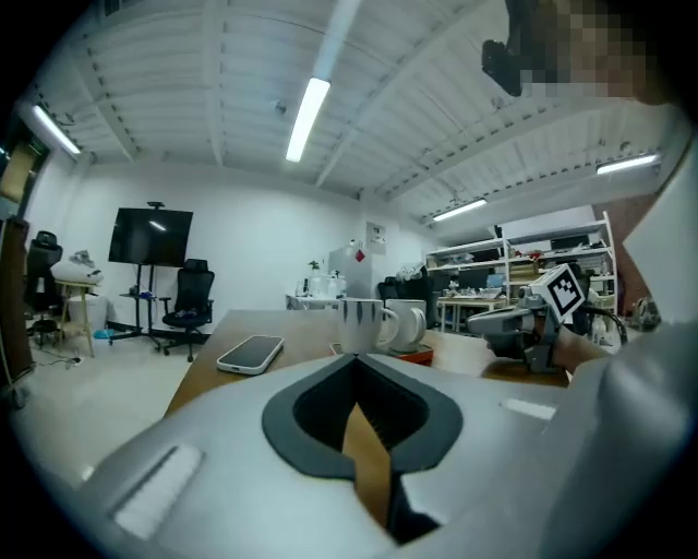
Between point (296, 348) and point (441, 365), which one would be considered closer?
point (441, 365)

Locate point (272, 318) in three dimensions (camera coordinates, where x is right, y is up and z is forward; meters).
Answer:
(-0.324, -0.178, 0.633)

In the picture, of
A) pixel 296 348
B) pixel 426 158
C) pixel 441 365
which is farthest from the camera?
pixel 426 158

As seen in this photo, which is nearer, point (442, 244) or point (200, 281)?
point (200, 281)

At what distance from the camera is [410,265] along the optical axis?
192.4 cm

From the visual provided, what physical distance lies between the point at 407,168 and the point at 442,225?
2.269m

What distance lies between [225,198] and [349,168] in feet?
7.072

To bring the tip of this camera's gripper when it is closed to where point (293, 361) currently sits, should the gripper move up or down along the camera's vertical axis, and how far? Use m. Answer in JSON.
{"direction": "down", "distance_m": 0.098}

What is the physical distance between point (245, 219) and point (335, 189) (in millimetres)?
1787

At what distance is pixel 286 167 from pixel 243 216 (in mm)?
1196

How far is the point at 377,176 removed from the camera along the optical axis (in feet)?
9.426

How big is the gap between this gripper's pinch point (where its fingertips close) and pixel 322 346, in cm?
27.4

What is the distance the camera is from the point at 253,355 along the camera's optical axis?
0.790 ft

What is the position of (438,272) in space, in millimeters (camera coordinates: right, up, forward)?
(2369, 80, 4108)

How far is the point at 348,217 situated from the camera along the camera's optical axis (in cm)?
315.5

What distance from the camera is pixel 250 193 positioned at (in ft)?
7.489

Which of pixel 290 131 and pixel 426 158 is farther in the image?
pixel 426 158

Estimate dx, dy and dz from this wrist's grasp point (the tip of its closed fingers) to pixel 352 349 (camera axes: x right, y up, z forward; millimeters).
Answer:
(-4, -66, 141)

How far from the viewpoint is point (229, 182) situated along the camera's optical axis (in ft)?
6.921

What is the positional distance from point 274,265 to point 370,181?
2426mm

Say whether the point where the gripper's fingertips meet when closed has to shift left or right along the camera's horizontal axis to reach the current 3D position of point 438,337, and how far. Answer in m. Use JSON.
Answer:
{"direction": "right", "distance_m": 0.242}

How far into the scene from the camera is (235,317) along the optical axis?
0.570 m

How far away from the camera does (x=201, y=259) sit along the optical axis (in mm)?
1875

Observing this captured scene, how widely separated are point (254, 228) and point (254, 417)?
9.153 ft

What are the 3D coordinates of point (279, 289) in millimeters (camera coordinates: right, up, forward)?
(-1099, -225, 2441)

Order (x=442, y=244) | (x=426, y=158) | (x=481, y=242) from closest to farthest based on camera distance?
(x=426, y=158) → (x=481, y=242) → (x=442, y=244)

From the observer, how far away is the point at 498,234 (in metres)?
4.042
